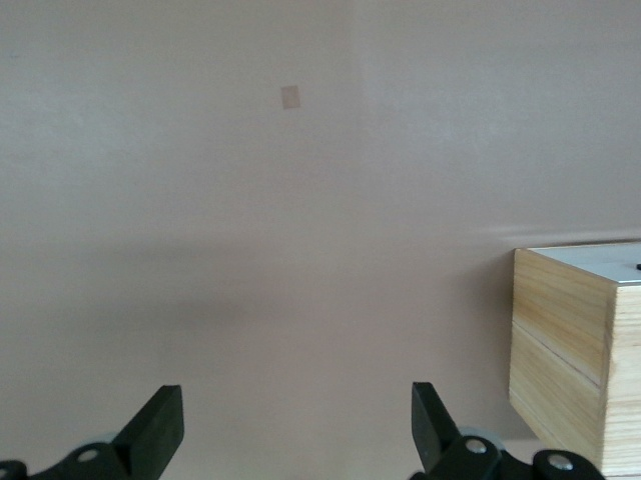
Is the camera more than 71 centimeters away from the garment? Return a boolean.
not in the image
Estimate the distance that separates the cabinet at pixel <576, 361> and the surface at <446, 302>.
18.6 centimeters
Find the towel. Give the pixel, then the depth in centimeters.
not in the image
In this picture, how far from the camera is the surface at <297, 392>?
61.2 centimeters
